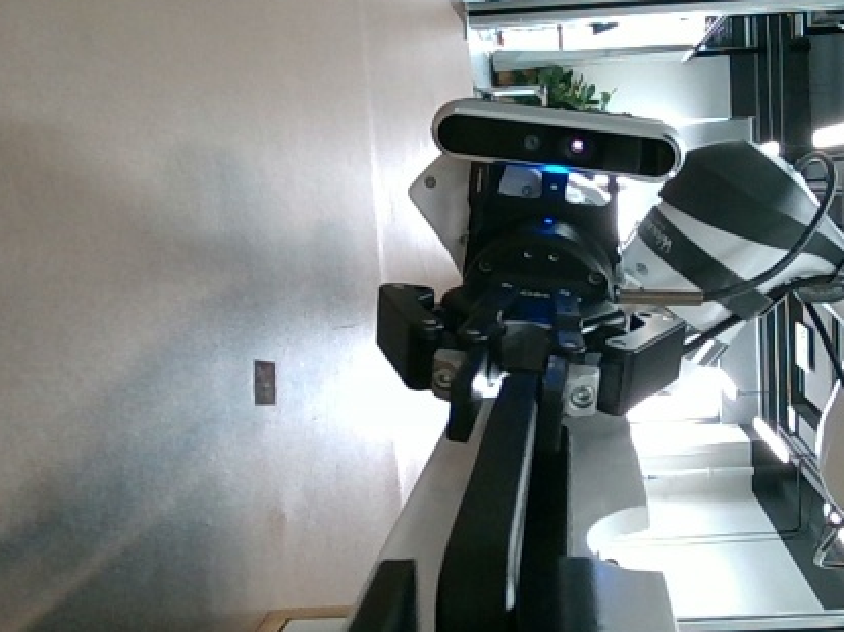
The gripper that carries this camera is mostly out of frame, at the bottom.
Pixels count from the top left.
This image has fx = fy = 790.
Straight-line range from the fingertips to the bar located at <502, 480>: 0.025 meters.
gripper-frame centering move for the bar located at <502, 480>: 0.003 meters to the right / 0.024 meters up.
